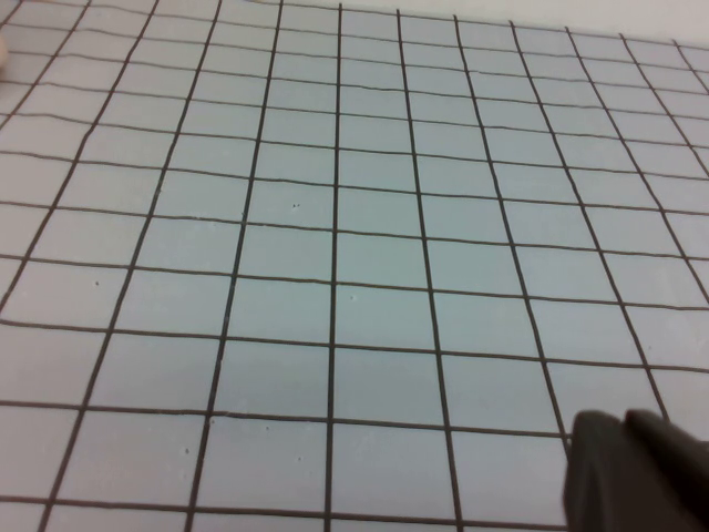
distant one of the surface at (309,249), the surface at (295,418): The surface at (309,249)
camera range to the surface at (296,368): 36 cm
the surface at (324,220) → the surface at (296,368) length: 13 cm
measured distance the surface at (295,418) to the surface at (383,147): 26 cm
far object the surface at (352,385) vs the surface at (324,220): The surface at (324,220)
